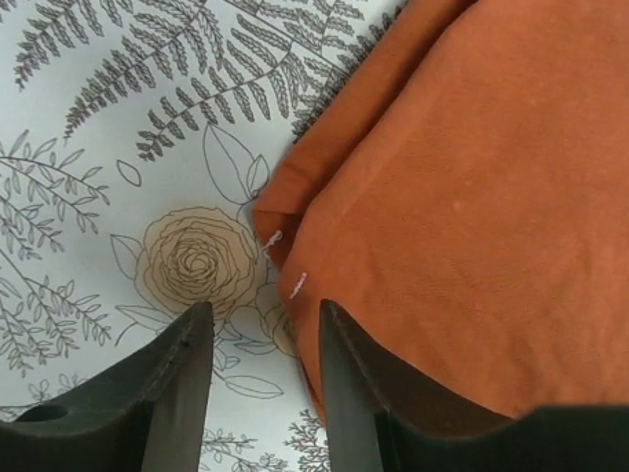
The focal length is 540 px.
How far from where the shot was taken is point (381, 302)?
6.65 inches

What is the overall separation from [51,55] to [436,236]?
0.393 ft

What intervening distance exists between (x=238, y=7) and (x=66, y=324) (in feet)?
0.369

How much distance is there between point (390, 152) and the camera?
0.484ft

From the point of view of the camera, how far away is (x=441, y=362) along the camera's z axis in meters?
0.180

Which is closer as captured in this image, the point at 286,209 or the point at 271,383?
the point at 286,209

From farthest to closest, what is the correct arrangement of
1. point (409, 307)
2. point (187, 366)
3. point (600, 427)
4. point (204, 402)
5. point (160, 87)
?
point (409, 307)
point (160, 87)
point (204, 402)
point (187, 366)
point (600, 427)

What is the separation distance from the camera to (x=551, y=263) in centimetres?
17.0

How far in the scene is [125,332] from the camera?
17.4 cm

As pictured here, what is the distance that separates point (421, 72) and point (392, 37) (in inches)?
0.46

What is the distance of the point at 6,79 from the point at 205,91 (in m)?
0.055

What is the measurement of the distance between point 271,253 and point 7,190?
0.082m

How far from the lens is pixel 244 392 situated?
0.614 feet

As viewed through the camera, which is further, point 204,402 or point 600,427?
point 204,402

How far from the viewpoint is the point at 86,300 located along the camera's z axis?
0.555 ft

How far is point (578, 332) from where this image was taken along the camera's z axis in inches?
7.13

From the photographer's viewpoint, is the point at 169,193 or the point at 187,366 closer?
the point at 187,366

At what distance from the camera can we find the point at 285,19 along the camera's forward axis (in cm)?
14.5

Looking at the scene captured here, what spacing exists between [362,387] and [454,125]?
0.285 feet

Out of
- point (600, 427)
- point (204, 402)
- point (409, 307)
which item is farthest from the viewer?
point (409, 307)

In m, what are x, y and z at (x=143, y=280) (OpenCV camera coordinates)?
(-0.054, 0.014, 0.168)

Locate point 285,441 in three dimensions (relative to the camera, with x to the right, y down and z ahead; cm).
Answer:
(-1.1, 7.5, 19.6)

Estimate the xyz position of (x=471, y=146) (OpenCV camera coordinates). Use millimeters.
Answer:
(43, -24, 152)
